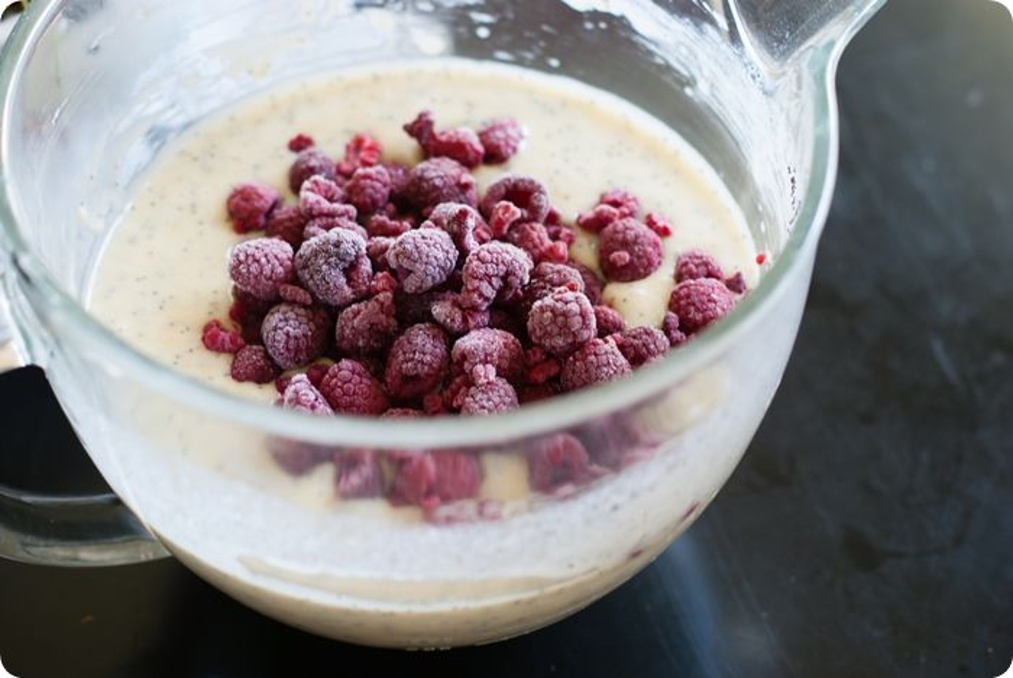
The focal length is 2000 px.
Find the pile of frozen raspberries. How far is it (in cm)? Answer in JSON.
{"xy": [442, 281], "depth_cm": 54.9}
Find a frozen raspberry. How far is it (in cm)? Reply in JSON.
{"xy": [417, 362], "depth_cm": 53.2}
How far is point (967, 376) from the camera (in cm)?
65.4
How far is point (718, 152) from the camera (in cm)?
62.8
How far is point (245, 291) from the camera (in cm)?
56.3
